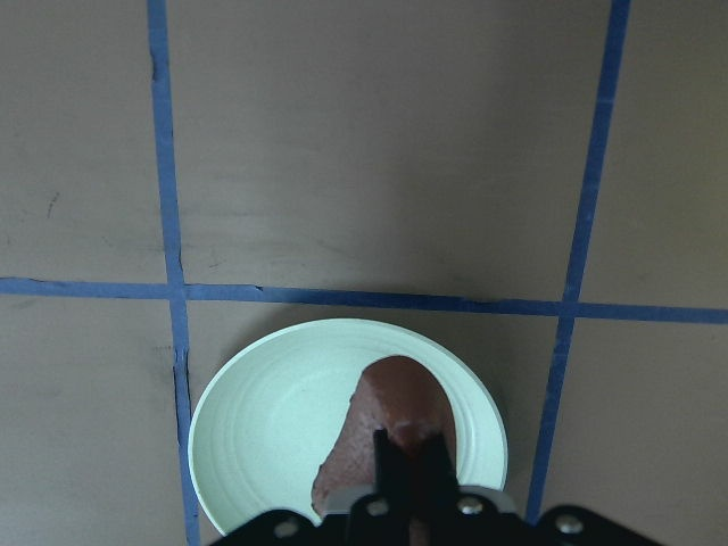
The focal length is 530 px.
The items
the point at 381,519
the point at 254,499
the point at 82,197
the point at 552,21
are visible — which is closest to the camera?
the point at 381,519

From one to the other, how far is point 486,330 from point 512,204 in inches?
3.13

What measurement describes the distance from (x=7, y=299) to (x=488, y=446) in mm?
313

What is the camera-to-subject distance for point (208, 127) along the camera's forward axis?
292 millimetres

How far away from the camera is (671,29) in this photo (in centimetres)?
27.2

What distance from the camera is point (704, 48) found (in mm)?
275

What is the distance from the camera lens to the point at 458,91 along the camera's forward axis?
0.931 feet

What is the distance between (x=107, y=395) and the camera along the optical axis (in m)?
0.344

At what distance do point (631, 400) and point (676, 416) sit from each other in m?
0.033

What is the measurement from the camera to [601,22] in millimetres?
272

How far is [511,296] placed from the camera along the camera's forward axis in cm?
31.8

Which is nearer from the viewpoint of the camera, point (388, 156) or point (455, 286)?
point (388, 156)

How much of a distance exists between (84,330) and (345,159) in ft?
0.644

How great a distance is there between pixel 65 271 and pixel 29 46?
0.127 metres

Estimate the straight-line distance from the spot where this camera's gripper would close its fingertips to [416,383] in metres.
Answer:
0.024

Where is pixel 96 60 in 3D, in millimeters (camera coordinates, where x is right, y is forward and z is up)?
(-147, 282, 114)

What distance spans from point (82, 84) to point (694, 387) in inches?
16.02

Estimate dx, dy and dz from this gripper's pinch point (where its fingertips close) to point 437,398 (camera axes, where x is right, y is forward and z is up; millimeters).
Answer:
(10, 5, 19)

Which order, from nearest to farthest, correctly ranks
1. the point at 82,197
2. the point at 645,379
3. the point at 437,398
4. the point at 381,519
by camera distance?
the point at 381,519 → the point at 437,398 → the point at 82,197 → the point at 645,379

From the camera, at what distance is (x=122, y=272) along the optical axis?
318mm

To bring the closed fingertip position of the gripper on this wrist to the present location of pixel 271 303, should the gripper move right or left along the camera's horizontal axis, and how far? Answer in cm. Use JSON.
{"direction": "left", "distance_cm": 7.2}

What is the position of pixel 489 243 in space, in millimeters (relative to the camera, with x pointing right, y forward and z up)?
(71, 309, 16)

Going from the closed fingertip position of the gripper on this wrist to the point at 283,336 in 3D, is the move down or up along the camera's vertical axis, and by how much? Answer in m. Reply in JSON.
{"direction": "up", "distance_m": 0.022}

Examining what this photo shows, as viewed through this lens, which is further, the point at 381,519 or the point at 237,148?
the point at 237,148

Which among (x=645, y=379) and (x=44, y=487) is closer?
(x=645, y=379)

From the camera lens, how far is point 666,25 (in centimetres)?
27.2

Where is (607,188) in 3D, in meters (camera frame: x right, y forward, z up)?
(0.135, 0.298, 0.047)
